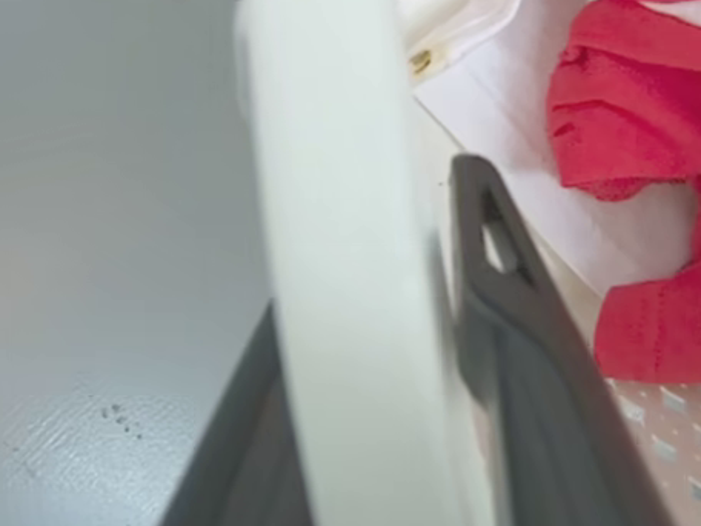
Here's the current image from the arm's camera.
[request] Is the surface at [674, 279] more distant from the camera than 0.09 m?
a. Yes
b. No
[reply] a
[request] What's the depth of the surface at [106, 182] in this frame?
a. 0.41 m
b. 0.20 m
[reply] b
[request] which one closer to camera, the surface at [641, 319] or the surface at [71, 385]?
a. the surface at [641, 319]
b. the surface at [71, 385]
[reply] a
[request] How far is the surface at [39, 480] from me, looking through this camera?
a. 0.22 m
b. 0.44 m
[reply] a
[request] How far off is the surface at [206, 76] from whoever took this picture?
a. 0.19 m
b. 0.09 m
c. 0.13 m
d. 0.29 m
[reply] a
